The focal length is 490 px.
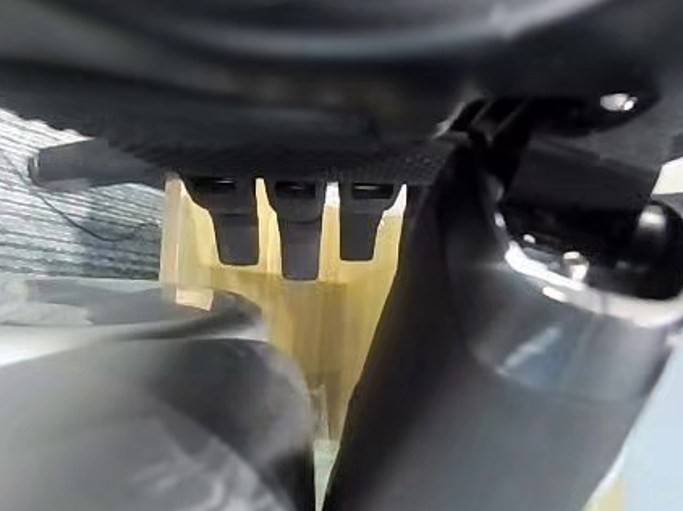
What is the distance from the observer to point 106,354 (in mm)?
94

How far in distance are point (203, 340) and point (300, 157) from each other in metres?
0.045

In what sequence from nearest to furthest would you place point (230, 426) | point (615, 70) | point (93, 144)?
point (615, 70)
point (230, 426)
point (93, 144)

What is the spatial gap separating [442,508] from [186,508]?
0.119ft

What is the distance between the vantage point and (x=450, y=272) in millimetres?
57

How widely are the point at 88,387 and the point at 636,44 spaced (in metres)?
0.092

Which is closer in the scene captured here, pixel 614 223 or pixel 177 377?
pixel 614 223

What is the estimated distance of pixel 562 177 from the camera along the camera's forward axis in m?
0.057

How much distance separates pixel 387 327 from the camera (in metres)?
0.069

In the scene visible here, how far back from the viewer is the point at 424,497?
6.7 centimetres

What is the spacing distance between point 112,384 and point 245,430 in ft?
0.079

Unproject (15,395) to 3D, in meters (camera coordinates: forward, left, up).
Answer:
(0.081, 0.052, -0.023)

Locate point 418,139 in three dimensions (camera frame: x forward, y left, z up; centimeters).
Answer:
(6.7, -1.1, 1.6)

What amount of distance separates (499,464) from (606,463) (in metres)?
0.014

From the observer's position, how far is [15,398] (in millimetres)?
81

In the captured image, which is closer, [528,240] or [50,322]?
[528,240]

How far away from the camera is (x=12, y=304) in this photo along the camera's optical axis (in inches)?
5.41

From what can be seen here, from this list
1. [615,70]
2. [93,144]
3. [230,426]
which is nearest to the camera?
[615,70]

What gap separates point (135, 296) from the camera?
0.182 meters

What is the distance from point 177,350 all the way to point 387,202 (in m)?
0.072

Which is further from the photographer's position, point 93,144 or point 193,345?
point 93,144

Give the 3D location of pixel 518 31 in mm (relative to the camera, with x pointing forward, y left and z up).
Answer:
(46, -17, 21)

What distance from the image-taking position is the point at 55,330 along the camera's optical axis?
10.4 cm
